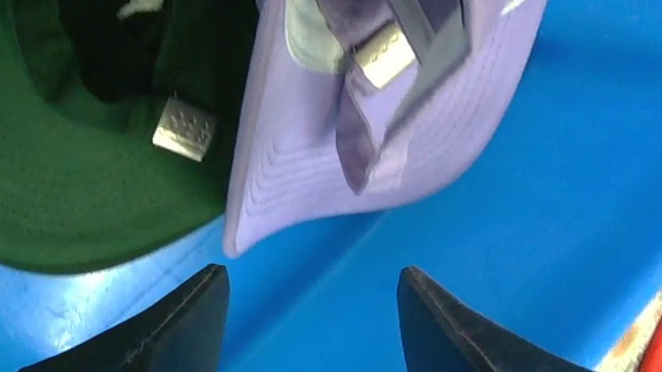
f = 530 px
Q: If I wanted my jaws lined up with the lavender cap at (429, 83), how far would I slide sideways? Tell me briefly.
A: Roughly 3.1 cm to the right.
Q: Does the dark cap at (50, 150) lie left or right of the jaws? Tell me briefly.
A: I'd say left.
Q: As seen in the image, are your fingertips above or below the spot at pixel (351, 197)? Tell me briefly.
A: The fingertips appear below the spot at pixel (351, 197) in the image.
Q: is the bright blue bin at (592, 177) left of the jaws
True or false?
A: false
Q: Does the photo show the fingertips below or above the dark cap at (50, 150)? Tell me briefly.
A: The fingertips appear below the dark cap at (50, 150) in the photo.
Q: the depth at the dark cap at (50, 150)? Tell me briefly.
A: 18.1 cm or so.
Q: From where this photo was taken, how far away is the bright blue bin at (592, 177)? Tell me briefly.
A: 25.1 cm from the camera.
